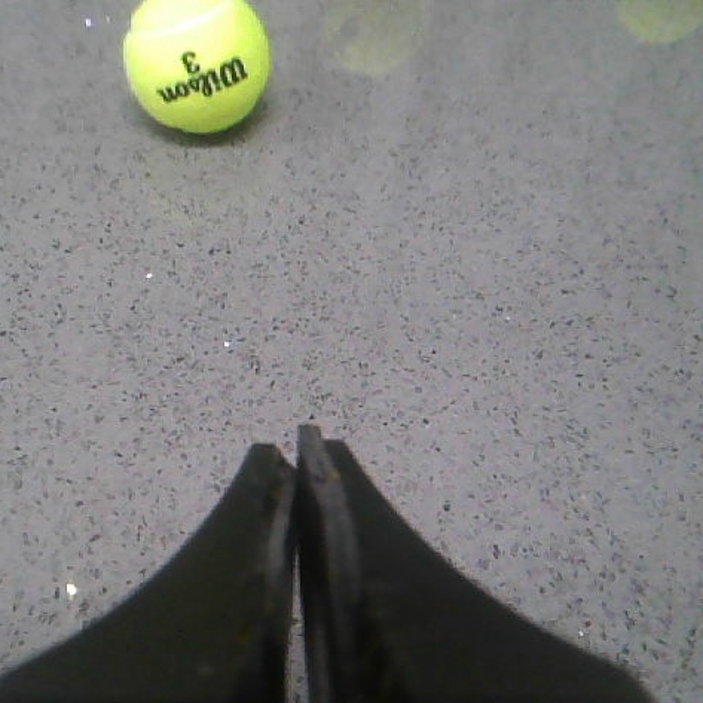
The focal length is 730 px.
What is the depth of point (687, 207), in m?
0.349
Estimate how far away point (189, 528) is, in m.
0.237
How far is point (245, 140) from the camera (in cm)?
37.0
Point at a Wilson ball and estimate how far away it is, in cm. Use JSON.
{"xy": [195, 55], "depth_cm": 32.7}
